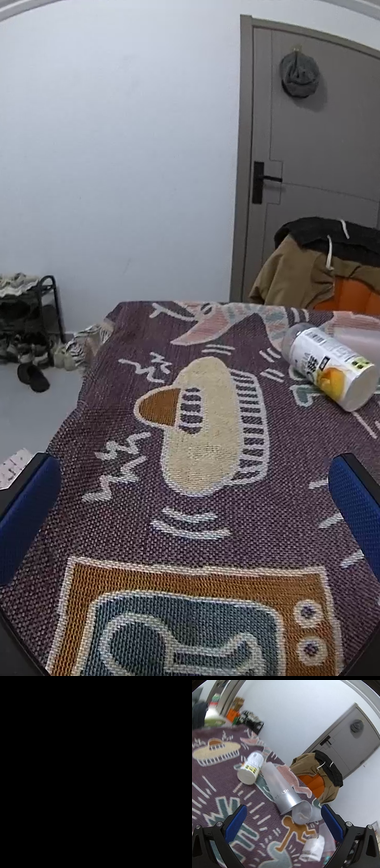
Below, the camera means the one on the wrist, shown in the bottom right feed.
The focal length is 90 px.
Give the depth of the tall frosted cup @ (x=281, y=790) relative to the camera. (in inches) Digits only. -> 10.4
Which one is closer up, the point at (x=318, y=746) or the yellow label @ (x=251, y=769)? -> yellow label @ (x=251, y=769)
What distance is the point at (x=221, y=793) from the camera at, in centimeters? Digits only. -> 19.0
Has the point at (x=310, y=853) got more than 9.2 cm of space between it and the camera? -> Yep
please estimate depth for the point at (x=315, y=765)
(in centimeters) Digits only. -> 90.7
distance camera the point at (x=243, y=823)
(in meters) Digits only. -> 0.182
